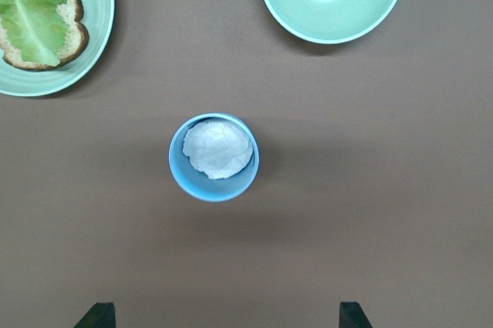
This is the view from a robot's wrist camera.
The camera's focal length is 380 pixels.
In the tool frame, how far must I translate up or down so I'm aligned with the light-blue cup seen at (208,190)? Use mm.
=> 23mm up.
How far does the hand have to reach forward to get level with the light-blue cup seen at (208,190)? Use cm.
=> 20.1cm.
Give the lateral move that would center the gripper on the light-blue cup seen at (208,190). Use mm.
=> 32mm to the left.
